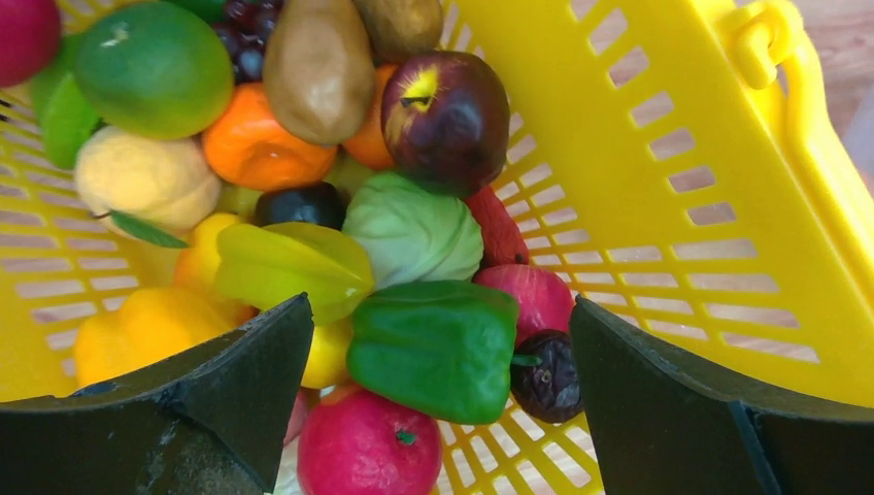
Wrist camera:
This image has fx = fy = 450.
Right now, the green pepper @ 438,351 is 2.7 inches from the gripper tips.
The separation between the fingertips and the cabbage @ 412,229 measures 4.4 inches.
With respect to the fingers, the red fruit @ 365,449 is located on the left.
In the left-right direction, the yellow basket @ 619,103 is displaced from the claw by 2.9 inches right.
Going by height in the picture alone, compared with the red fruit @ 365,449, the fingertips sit higher.
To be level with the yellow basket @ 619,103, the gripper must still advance 3.2 inches.
